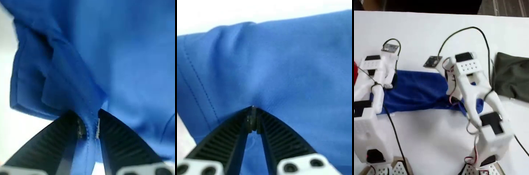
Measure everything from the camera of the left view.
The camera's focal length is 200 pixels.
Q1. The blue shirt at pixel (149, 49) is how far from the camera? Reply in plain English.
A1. In this image, the depth of the blue shirt at pixel (149, 49) is roughly 5.1 in.

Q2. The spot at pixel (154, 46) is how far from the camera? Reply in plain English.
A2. In this image, the depth of the spot at pixel (154, 46) is roughly 5.1 in.

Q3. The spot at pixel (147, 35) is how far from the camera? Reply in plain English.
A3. In this image, the depth of the spot at pixel (147, 35) is roughly 5.0 in.

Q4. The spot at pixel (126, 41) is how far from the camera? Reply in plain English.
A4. In this image, the depth of the spot at pixel (126, 41) is roughly 5.1 in.

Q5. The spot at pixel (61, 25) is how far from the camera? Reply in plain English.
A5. In this image, the depth of the spot at pixel (61, 25) is roughly 5.1 in.

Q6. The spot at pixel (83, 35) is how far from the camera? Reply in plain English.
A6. In this image, the depth of the spot at pixel (83, 35) is roughly 5.1 in.

